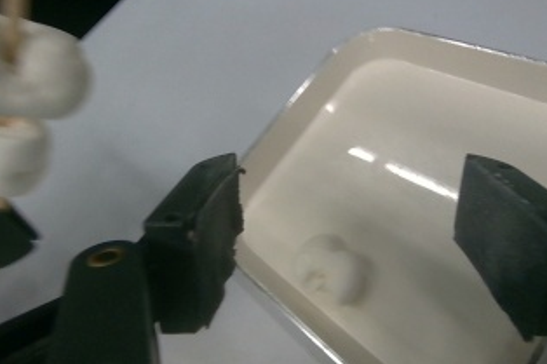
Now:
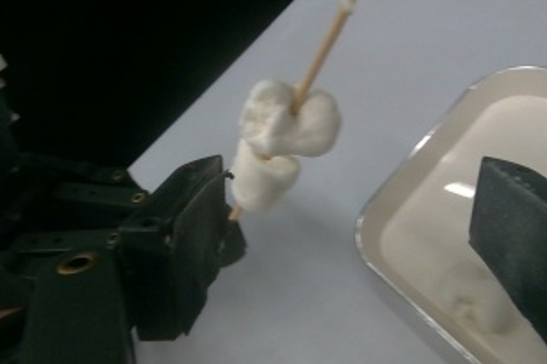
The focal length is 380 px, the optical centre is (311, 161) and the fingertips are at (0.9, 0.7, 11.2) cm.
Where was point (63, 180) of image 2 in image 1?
out of view
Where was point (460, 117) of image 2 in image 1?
[324, 82]
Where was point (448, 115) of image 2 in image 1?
[311, 80]
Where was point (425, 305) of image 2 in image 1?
[286, 294]
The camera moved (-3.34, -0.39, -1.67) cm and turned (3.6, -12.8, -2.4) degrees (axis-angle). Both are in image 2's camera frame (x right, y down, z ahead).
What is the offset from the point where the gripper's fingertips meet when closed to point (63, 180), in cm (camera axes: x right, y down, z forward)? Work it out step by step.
In image 1: out of view, so can't triangulate
Depth by eye ≈ 18.1 cm
Right of the camera = (x − centre x) × depth ÷ focal length = (63 − 311) × 18.1 ÷ 380 = -11.8 cm
Down from the camera = (y − centre y) × depth ÷ focal length = (180 − 161) × 18.1 ÷ 380 = 0.9 cm
Offset = (right, down, depth) − fingertips = (-11.8, 0.9, 18.1) − (0.9, 0.7, 11.2) = (-12.7, 0.2, 6.9) cm
Between the fingers? no
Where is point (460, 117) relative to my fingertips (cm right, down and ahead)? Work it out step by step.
In image 1: (324, 82)
Lens distortion: small
Without the rotation = (324, 82) rotated by (-3.6, 12.8, 2.4) degrees = (413, 107)
Disparity in x = 413 − 460 = -47 px
Pixels from centre = 413 − 311 = 102 px
Depth = (focal length × move right − pixels from centre × move ahead) ÷ disparity = (380 × (-3.34) − 102 × (-1.67)) ÷ (-47) = (-1269.2 − (-170.34)) ÷ (-47) = -1098.86 ÷ (-47) = 23.4 cm
Right of the camera = (x − centre x) × depth ÷ focal length = (460 − 311) × 23.4 ÷ 380 = 9.2 cm
Down from the camera = (y − centre y) × depth ÷ focal length = (117 − 161) × 23.4 ÷ 380 = -2.7 cm
Offset = (right, down, depth) − fingertips = (9.2, -2.7, 23.4) − (0.9, 0.7, 11.2) = (8.3, -3.4, 12.2) cm
Between the fingers? no
